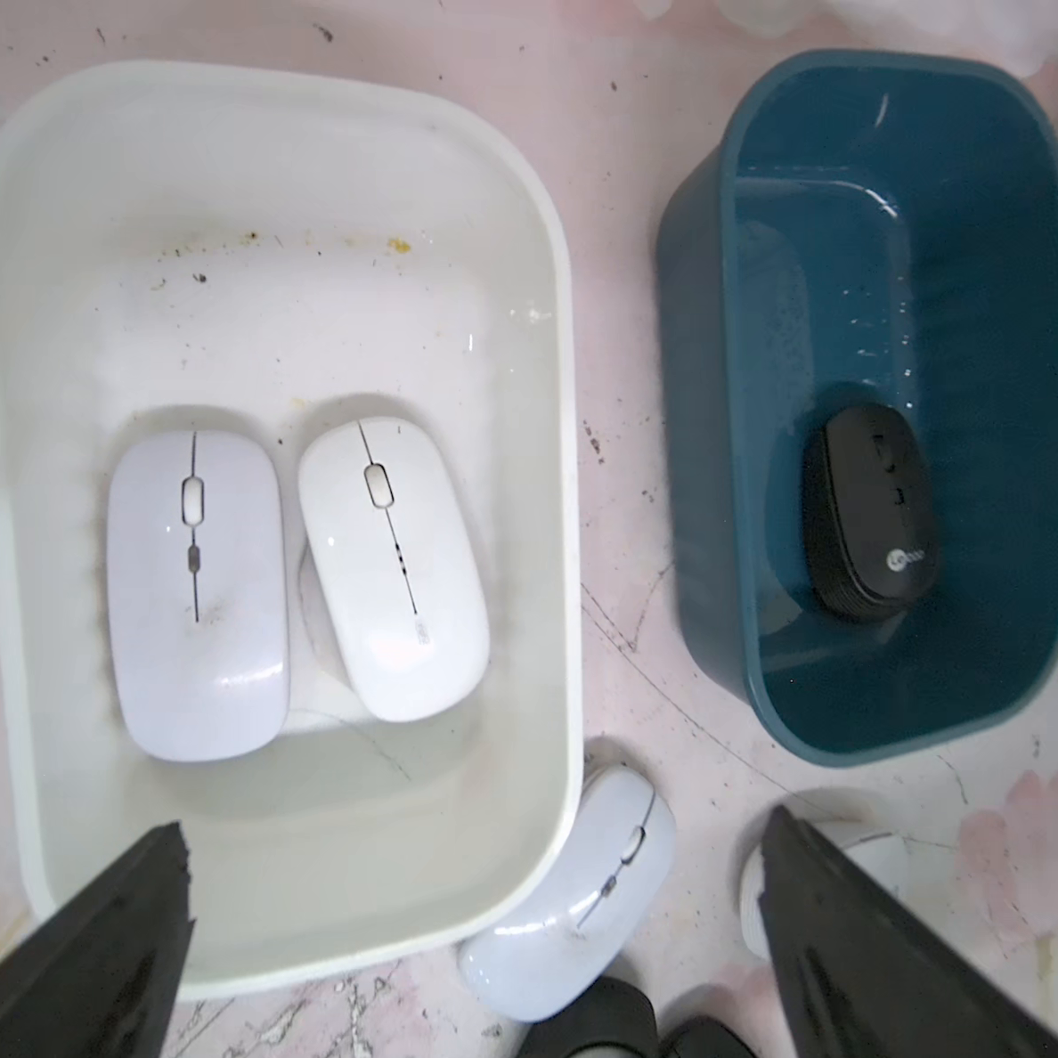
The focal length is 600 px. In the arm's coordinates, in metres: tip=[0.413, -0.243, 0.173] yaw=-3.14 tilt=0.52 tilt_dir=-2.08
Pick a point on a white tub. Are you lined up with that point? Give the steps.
White tub: at (362, 224)
Spot straight below the gripper: (384, 662)
Offset right in the picture: about -0.006 m
Offset up in the picture: about 0.154 m
Picture right, in the arm's axes = (cos(yaw), sin(yaw)) = (cos(-3.14), sin(-3.14)) = (-1.000, -0.002)
Picture up, in the arm's axes = (-sin(yaw), cos(yaw)) = (0.002, -1.000)
Move = offset right * picture right + offset up * picture up = -0.006 * (-1.000, -0.002) + 0.154 * (0.002, -1.000) = (0.006, -0.154) m
Goal = tip + move = (0.413, -0.243) + (0.006, -0.154) = (0.419, -0.397) m
Length of the move = sqrt(0.006^2 + (-0.154)^2) = 0.154 m
Lined up (within 0.02 m)? 0.154 >= 0.02, so no
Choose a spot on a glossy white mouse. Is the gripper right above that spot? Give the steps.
Glossy white mouse: at (197, 514)
Spot straight below the gripper: (384, 662)
Offset right in the picture: about -0.062 m
Offset up in the picture: about 0.050 m
Picture right, in the arm's axes = (cos(yaw), sin(yaw)) = (cos(-3.14), sin(-3.14)) = (-1.000, -0.002)
Picture up, in the arm's axes = (-sin(yaw), cos(yaw)) = (0.002, -1.000)
Move = offset right * picture right + offset up * picture up = -0.062 * (-1.000, -0.002) + 0.050 * (0.002, -1.000) = (0.062, -0.050) m
Goal = tip + move = (0.413, -0.243) + (0.062, -0.050) = (0.475, -0.293) m
Length of the move = sqrt(0.062^2 + (-0.050)^2) = 0.080 m
Lined up (within 0.02 m)? 0.080 >= 0.02, so no
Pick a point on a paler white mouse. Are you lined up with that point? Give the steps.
Paler white mouse: at (534, 959)
Spot straight below the gripper: (384, 662)
Offset right in the picture: about 0.063 m
Offset up in the picture: about -0.123 m
Picture right, in the arm's axes = (cos(yaw), sin(yaw)) = (cos(-3.14), sin(-3.14)) = (-1.000, -0.002)
Picture up, in the arm's axes = (-sin(yaw), cos(yaw)) = (0.002, -1.000)
Move = offset right * picture right + offset up * picture up = 0.063 * (-1.000, -0.002) + (-0.123) * (0.002, -1.000) = (-0.063, 0.123) m
Goal = tip + move = (0.413, -0.243) + (-0.063, 0.123) = (0.350, -0.120) m
Length of the move = sqrt((-0.063)^2 + 0.123^2) = 0.138 m
Lined up (within 0.02 m)? 0.138 >= 0.02, so no
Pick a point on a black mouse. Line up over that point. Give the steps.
Black mouse: at (867, 514)
Spot straight below the gripper: (384, 662)
Offset right in the picture: about 0.215 m
Offset up in the picture: about 0.049 m
Picture right, in the arm's axes = (cos(yaw), sin(yaw)) = (cos(-3.14), sin(-3.14)) = (-1.000, -0.002)
Picture up, in the arm's axes = (-sin(yaw), cos(yaw)) = (0.002, -1.000)
Move = offset right * picture right + offset up * picture up = 0.215 * (-1.000, -0.002) + 0.049 * (0.002, -1.000) = (-0.215, -0.049) m
Goal = tip + move = (0.413, -0.243) + (-0.215, -0.049) = (0.198, -0.292) m
Length of the move = sqrt((-0.215)^2 + (-0.049)^2) = 0.221 m
Lined up before the move (within 0.02 m)? 0.221 >= 0.02, so no
